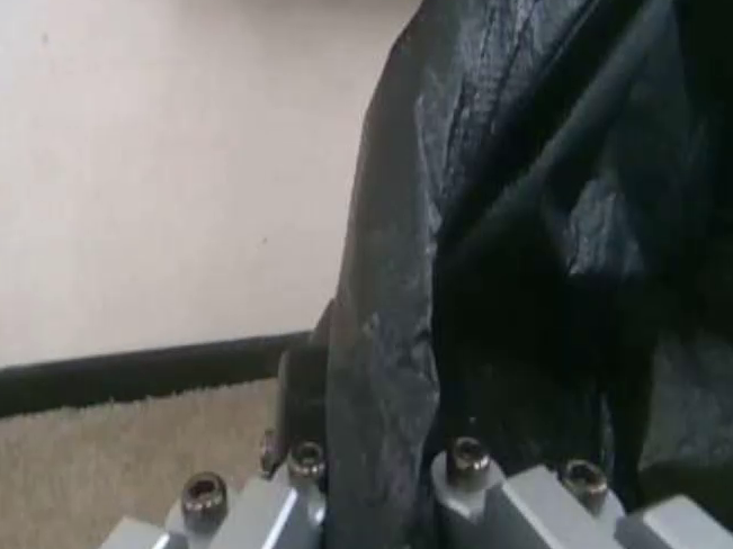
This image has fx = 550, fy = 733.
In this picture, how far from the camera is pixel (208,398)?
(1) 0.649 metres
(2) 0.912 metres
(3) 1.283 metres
(1)
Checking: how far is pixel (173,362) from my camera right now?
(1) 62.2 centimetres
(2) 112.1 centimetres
(1)
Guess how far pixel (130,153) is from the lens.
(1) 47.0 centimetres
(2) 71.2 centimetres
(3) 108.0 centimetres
(1)
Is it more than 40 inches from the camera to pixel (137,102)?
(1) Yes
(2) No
(2)
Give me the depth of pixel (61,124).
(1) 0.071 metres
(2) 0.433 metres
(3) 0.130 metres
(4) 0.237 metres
(2)
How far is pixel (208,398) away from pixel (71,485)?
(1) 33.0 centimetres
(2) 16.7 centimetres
(2)
